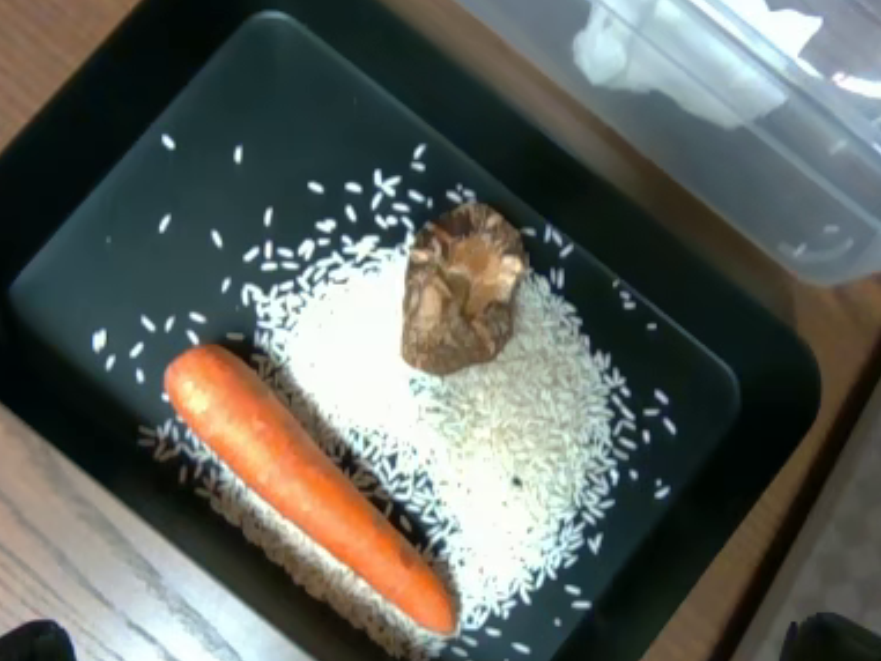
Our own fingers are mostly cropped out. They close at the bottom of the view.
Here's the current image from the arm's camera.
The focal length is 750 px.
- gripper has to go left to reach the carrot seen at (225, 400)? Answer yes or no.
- yes
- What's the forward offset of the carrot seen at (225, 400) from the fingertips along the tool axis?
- ~15 centimetres
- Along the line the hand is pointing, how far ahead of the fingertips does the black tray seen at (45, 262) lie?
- ~20 centimetres
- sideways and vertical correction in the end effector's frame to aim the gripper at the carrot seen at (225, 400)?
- 7 centimetres left; 4 centimetres down
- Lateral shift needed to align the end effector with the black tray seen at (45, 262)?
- 15 centimetres left
